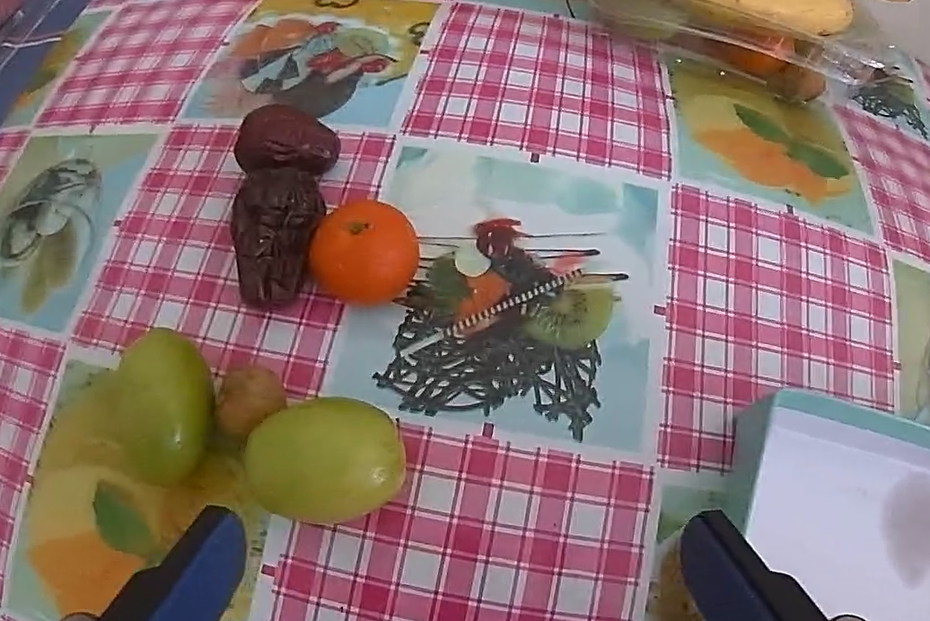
How wide does the orange measure? Report lengths in cm. Number only.
4.0
Find the depth of the checked table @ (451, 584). Report lengths in cm. Number only.
17.1
I'd like the distance from the camera to the orange. Report lengths in cm. Number only.
18.3
